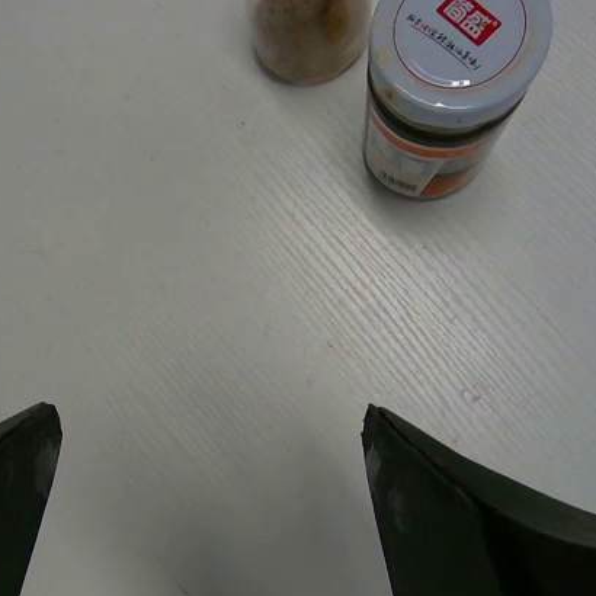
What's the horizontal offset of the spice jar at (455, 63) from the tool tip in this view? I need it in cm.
right 8.2 centimeters
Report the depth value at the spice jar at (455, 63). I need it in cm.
about 19.6 centimeters
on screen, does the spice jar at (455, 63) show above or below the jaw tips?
above
